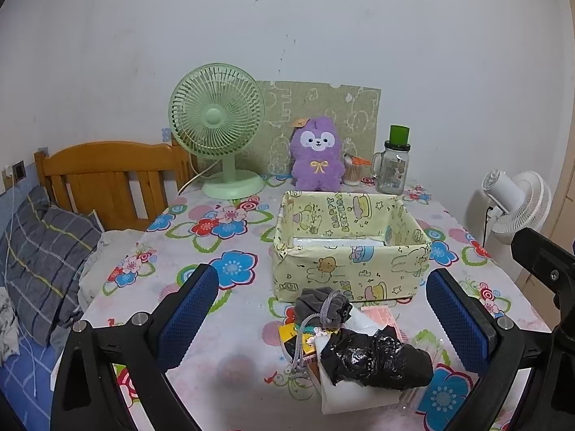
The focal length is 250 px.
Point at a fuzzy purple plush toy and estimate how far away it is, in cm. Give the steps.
Position in the image: (315, 146)
Edge pixels: (293, 156), (341, 153)
Apparent size = sqrt((341 - 293)^2 + (156 - 153)^2) = 48 px
Physical size ≈ 12.6 cm
Depth = focal length * physical size / apparent size = 250 * 12.6 / 48 = 65.6 cm
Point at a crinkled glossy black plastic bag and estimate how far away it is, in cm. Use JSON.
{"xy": [378, 360], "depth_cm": 16.6}
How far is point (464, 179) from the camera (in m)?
0.839
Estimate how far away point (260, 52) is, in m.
0.618
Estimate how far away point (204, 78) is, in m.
0.436
